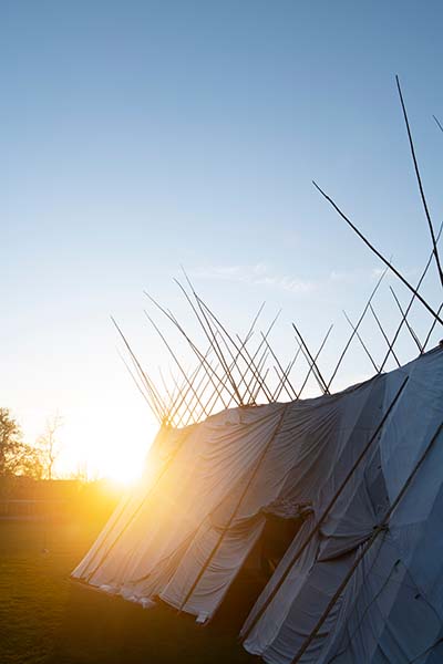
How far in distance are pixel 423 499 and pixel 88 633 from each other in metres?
5.32

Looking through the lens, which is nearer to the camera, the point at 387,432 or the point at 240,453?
the point at 387,432

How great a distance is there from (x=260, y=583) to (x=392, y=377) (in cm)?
424

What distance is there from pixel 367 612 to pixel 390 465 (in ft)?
5.87

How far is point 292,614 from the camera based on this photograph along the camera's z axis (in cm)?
674

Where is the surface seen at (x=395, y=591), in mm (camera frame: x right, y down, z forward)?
(1650, 2456, 5473)

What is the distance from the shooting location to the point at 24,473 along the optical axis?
50.6 meters

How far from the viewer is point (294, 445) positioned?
9.62m

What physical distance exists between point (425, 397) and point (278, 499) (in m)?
2.88

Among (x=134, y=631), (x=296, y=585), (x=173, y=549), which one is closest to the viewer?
(x=296, y=585)

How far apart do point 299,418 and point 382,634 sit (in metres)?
4.90

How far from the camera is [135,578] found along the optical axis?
36.2 feet

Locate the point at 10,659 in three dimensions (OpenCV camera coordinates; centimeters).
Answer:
(-256, 398, 704)

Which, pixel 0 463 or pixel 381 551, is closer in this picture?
pixel 381 551

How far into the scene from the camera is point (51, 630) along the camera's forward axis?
8.42 metres

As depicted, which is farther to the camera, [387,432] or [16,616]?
[16,616]

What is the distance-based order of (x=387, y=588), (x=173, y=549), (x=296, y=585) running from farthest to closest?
(x=173, y=549) > (x=296, y=585) > (x=387, y=588)

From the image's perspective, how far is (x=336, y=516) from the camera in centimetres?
718

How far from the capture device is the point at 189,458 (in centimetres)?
1289

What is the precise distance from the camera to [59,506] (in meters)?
45.2

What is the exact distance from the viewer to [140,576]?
11.0 metres

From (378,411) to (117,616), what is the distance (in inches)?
213

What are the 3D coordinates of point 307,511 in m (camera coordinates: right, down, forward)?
(1.17, 2.46, 7.92)
